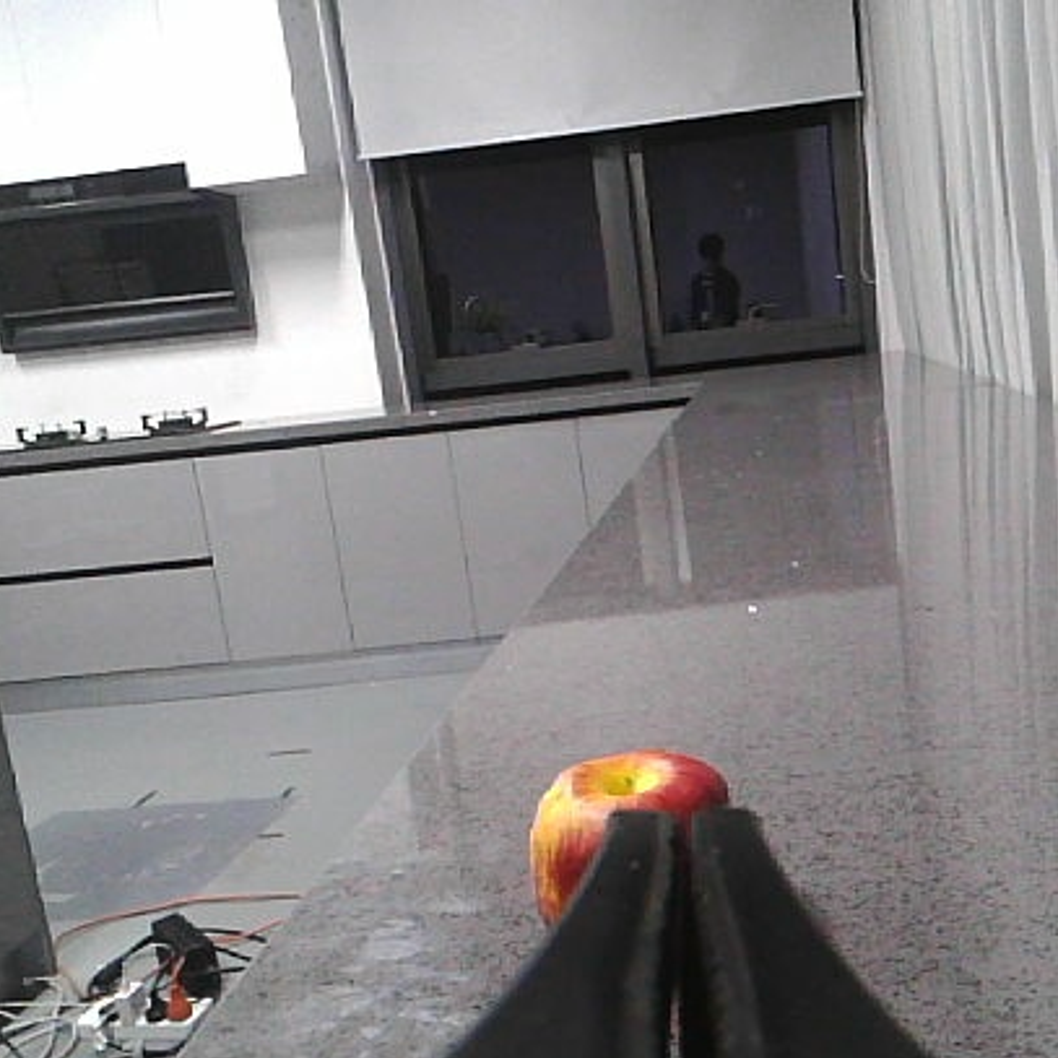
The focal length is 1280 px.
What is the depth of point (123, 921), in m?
2.59
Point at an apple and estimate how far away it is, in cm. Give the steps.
Pixel: (666, 781)
Opposite edges: (530, 866), (688, 756)
Apparent size = sqrt((688 - 530)**2 + (866 - 756)**2) = 193 px
Real size ~ 6.5 cm
Depth = focal length * real size / apparent size = 1280 * 6.5 / 193 = 43.1 cm
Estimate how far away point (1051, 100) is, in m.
1.86
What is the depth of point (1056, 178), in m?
1.87
